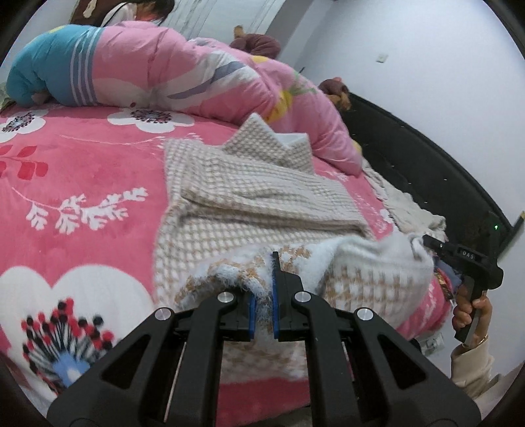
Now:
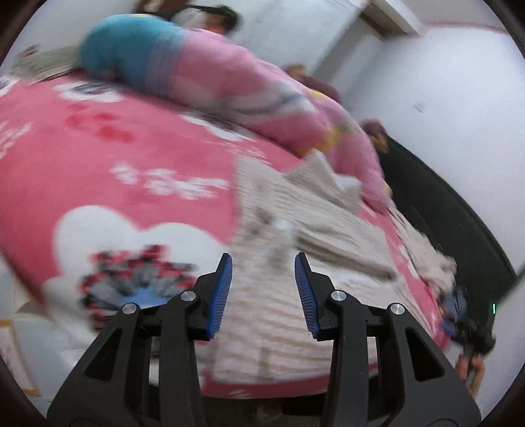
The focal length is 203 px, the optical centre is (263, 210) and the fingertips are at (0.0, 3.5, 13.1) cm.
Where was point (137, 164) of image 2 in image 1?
[49, 201]
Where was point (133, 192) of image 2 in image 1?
[44, 239]
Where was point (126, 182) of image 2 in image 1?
[38, 228]
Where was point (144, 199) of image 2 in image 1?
[54, 244]
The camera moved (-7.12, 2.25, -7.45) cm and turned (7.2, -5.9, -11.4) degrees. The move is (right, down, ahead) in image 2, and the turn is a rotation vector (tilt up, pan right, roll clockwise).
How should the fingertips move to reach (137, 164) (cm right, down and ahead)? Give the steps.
Same point in image 1: (49, 201)
Lens distortion: too large to triangulate
Depth by eye ≈ 25.1 cm
Right of the camera ≈ -18.5 cm
Down from the camera ≈ -6.8 cm
Offset = (right, down, depth) - fingertips = (-18.5, -6.8, 25.1) - (0.0, 3.5, 13.1) = (-18.5, -10.3, 12.0) cm
Between the fingers? no
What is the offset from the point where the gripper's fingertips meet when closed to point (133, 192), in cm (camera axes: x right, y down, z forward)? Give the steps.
Same point in image 1: (44, 239)
Lens distortion: too large to triangulate
Depth by eye ≈ 21.4 cm
Right of the camera ≈ -16.1 cm
Down from the camera ≈ -2.2 cm
Offset = (right, down, depth) - fingertips = (-16.1, -2.2, 21.4) - (0.0, 3.5, 13.1) = (-16.1, -5.7, 8.3) cm
Between the fingers? no
